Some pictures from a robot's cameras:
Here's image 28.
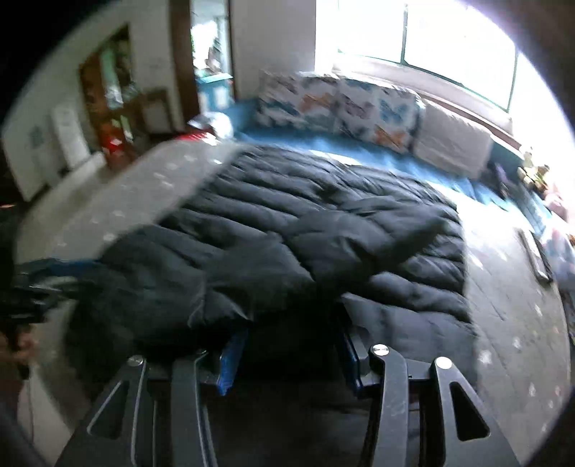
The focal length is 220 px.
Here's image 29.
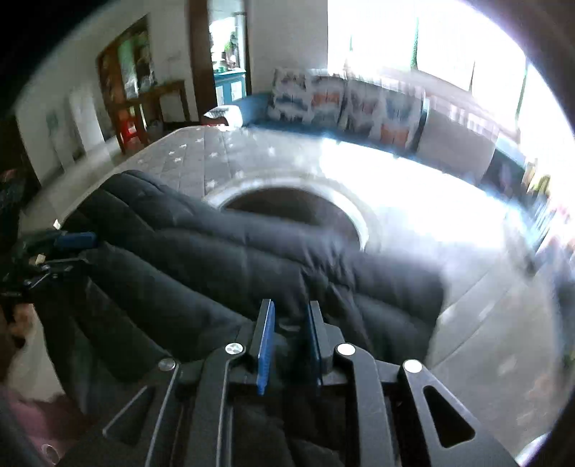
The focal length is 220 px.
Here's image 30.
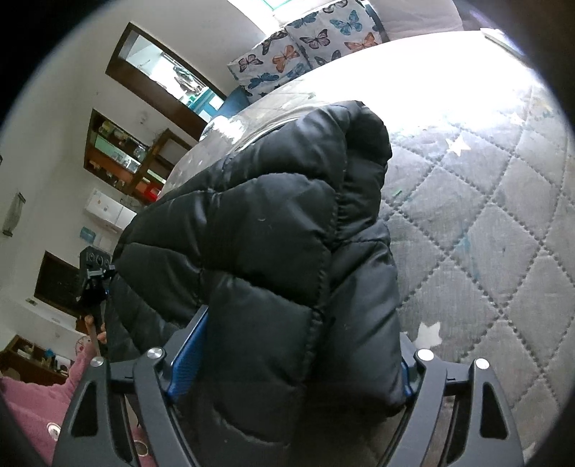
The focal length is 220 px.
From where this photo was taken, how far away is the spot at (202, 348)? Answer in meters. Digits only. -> 0.09
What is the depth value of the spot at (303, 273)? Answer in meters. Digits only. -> 0.09
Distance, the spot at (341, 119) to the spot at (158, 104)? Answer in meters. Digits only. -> 3.25
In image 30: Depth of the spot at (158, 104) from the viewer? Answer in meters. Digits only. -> 2.12
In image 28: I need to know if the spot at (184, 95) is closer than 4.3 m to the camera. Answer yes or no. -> yes
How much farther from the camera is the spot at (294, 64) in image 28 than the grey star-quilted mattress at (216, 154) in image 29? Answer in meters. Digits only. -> 0.94
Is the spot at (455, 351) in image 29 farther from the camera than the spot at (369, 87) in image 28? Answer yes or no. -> no
